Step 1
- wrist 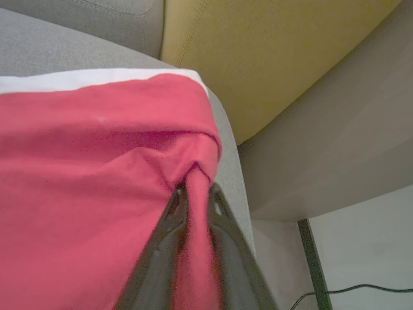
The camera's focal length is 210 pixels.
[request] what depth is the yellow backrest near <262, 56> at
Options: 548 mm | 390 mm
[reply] 390 mm
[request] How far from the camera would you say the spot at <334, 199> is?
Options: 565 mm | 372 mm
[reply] 565 mm
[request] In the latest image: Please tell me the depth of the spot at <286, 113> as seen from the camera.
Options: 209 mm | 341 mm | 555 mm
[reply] 555 mm
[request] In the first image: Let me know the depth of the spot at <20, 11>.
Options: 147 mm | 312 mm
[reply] 312 mm
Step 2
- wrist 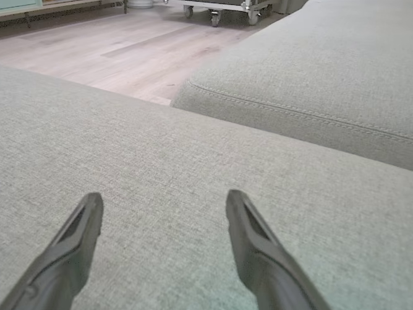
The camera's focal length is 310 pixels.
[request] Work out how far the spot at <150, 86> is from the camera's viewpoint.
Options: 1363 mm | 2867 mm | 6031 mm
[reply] 1363 mm
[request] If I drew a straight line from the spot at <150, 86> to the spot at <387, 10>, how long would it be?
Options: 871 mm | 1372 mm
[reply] 871 mm
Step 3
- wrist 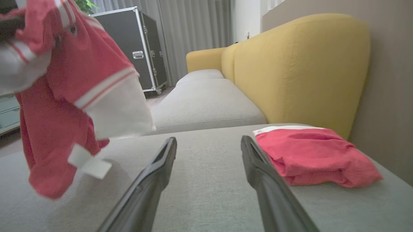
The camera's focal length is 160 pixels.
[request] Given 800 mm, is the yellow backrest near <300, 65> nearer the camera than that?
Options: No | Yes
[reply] Yes
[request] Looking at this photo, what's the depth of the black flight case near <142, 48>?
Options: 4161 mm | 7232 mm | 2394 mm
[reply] 2394 mm
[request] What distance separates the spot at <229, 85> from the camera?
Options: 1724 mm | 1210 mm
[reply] 1210 mm
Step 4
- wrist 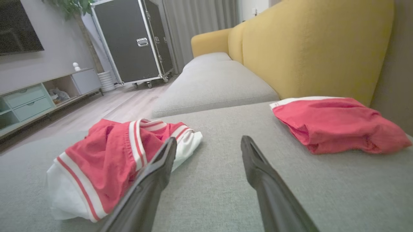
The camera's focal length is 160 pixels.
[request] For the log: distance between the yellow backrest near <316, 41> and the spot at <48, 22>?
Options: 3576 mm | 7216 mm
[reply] 3576 mm
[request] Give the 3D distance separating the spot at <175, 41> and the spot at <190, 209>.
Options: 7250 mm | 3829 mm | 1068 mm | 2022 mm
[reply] 3829 mm
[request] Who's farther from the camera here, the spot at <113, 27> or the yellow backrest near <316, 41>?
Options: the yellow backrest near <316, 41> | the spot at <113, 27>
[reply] the spot at <113, 27>
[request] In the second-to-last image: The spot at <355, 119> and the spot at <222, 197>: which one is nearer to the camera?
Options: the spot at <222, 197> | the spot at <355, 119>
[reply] the spot at <222, 197>
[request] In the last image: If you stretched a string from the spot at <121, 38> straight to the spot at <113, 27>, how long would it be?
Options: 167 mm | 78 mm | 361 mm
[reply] 167 mm
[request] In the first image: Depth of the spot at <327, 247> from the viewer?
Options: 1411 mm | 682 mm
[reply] 682 mm
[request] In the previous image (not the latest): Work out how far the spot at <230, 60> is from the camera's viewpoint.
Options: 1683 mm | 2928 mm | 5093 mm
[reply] 1683 mm
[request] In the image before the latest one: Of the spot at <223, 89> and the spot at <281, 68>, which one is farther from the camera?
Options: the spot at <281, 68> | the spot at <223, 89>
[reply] the spot at <223, 89>
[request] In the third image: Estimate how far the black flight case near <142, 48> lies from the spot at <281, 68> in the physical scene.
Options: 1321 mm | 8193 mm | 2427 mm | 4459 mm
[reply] 2427 mm
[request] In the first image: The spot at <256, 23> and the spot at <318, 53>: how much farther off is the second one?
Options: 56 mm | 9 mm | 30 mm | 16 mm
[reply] 56 mm
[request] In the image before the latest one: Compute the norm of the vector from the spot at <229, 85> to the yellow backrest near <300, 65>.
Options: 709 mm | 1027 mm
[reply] 709 mm
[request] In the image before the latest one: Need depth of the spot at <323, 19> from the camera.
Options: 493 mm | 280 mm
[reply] 493 mm
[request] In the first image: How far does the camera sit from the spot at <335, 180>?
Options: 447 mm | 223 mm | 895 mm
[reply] 447 mm
